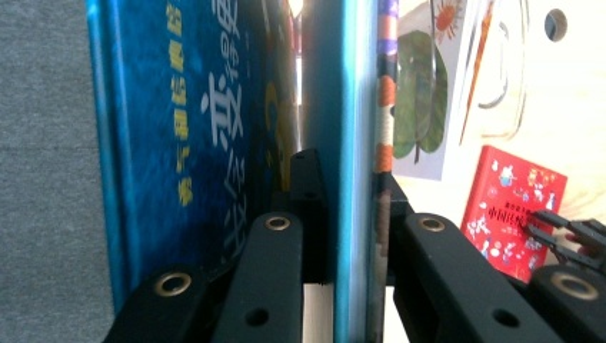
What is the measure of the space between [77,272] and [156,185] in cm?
102.9

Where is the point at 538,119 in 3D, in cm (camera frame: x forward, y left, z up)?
(47.9, -36.6, 8.1)

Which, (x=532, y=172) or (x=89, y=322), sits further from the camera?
(x=89, y=322)

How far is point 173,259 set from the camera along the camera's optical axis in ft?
0.305

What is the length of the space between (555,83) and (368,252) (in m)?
0.586

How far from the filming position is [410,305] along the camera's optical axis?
0.237 feet

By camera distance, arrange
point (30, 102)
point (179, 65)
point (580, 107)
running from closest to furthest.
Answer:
point (179, 65) < point (580, 107) < point (30, 102)

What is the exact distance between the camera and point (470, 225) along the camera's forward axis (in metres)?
0.439

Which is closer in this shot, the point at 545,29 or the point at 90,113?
the point at 545,29

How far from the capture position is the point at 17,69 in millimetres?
796

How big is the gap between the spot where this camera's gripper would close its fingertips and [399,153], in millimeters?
231

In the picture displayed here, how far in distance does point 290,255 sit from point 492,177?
46.9 cm

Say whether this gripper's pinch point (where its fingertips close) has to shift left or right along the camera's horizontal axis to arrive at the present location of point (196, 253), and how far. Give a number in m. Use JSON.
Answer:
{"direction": "left", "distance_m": 0.046}

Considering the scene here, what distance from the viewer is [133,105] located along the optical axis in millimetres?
68

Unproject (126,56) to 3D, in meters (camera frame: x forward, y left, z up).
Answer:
(0.064, 0.036, 0.024)

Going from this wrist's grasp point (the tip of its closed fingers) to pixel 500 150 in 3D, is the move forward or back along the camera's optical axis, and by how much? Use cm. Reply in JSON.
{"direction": "forward", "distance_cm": 33.2}

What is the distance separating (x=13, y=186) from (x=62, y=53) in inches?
14.74

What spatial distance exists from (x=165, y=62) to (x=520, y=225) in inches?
21.43

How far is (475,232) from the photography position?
1.452ft

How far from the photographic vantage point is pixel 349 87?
65mm

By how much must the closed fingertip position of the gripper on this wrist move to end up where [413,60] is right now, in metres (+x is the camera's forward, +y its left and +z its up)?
(0.190, -0.099, 0.116)

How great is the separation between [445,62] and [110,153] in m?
0.281

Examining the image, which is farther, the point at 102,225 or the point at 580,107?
the point at 102,225

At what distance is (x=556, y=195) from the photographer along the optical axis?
48.9 cm

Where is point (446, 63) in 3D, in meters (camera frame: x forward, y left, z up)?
(0.272, -0.127, 0.095)

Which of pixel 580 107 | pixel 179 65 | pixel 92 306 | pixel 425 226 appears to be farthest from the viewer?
pixel 92 306

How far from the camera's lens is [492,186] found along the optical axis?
0.446m
